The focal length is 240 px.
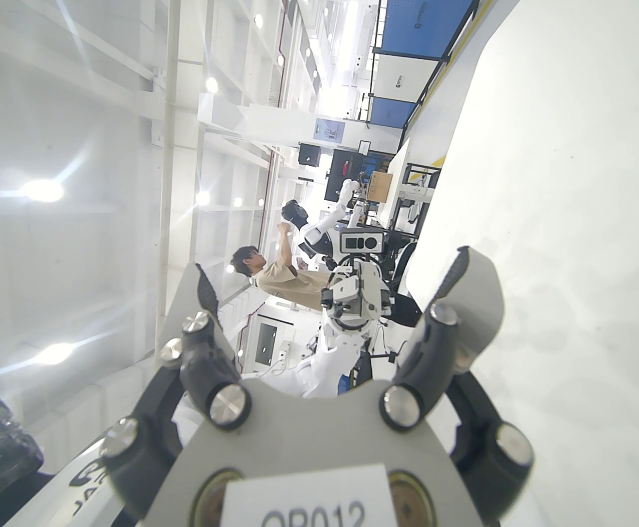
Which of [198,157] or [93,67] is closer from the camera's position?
[93,67]

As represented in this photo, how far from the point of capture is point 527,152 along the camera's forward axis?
0.921ft

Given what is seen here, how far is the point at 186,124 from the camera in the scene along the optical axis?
135.38 inches

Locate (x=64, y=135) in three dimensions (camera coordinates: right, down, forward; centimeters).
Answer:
(-291.8, -128.0, 246.0)

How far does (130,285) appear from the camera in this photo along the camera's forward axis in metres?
3.401

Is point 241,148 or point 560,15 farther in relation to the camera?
point 241,148

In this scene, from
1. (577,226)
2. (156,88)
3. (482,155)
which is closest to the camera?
(577,226)

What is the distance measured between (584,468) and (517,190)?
0.269 m

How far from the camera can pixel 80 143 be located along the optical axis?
8.520ft

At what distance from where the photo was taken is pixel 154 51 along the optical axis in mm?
3076

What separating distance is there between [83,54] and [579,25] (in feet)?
13.860

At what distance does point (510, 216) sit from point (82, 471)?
625 mm

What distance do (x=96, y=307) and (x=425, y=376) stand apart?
4.448 m

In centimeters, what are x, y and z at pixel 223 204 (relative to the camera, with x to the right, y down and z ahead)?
(-200.4, -91.3, 447.1)

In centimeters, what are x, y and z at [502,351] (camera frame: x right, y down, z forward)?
(19.2, 10.9, 24.2)

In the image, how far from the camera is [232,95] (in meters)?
4.105

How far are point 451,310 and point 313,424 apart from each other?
0.053 meters

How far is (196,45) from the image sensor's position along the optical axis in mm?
3249

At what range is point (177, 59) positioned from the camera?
10.739 feet

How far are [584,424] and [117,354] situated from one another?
4978 mm

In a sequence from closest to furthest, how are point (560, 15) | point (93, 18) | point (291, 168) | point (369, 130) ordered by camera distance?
1. point (560, 15)
2. point (93, 18)
3. point (369, 130)
4. point (291, 168)

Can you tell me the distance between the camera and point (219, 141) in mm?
4125

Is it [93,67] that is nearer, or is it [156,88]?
[93,67]
